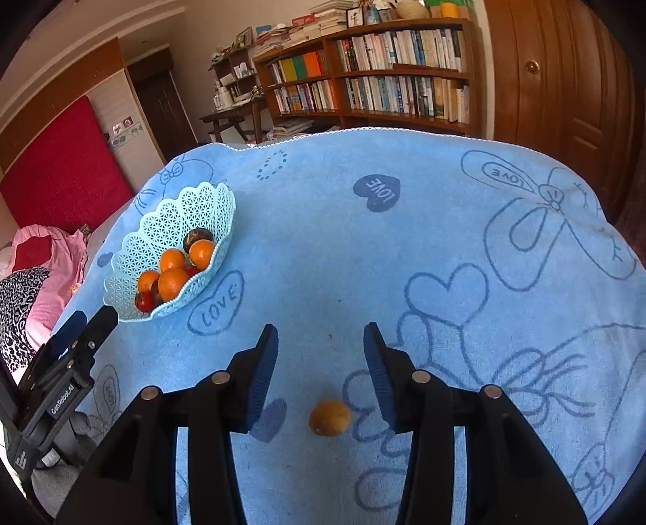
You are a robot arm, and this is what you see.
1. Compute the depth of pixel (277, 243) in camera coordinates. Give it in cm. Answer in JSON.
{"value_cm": 27.7}
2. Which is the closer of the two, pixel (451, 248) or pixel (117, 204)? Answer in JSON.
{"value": "pixel (451, 248)"}
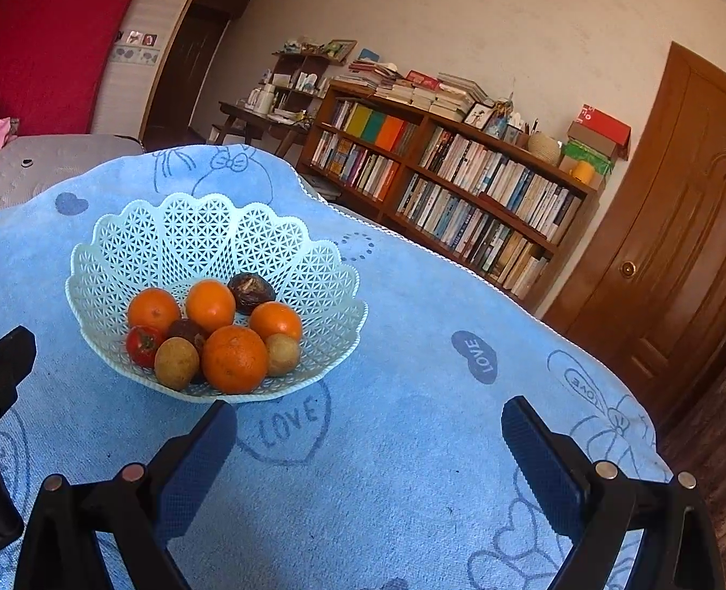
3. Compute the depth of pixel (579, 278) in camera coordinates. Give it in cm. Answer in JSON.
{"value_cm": 118.3}
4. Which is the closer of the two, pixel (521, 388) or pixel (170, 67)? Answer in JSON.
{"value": "pixel (521, 388)"}
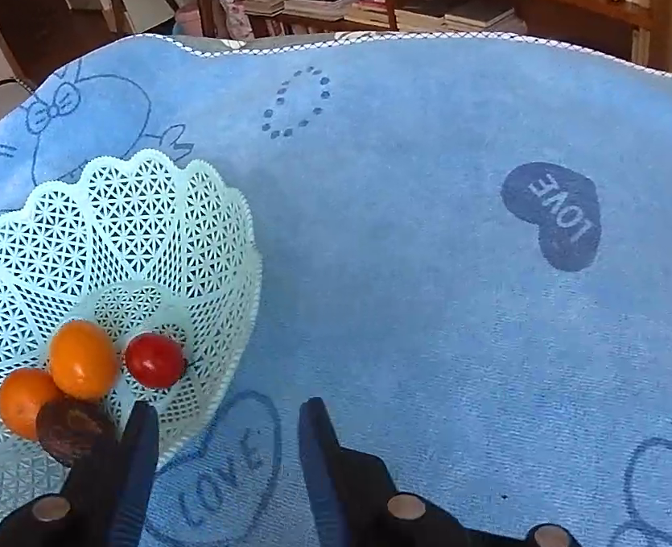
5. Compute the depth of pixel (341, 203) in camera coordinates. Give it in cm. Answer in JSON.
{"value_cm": 30.0}
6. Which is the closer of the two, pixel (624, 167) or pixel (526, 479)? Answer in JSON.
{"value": "pixel (526, 479)"}
